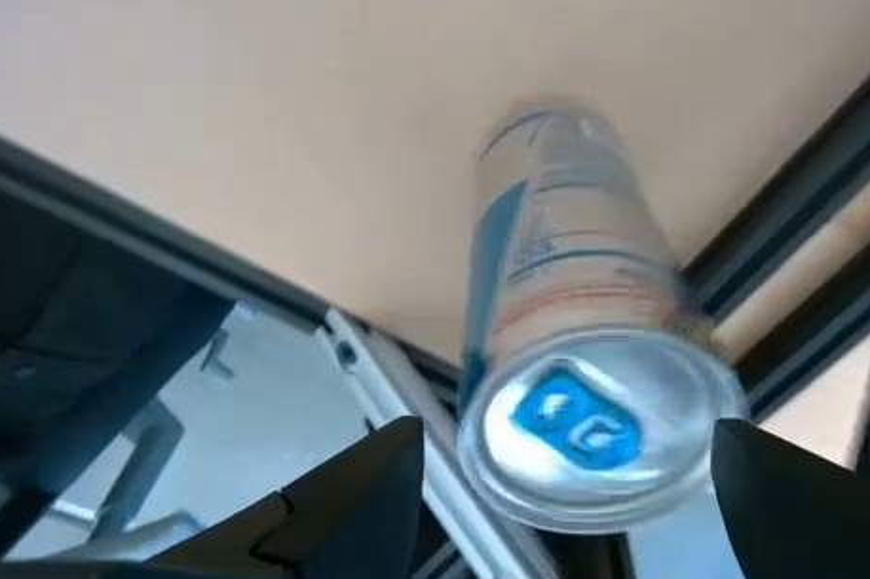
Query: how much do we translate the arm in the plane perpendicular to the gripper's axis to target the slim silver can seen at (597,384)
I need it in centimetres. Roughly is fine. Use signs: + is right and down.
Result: (0, -1)
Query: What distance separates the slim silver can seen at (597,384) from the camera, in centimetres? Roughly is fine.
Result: 11
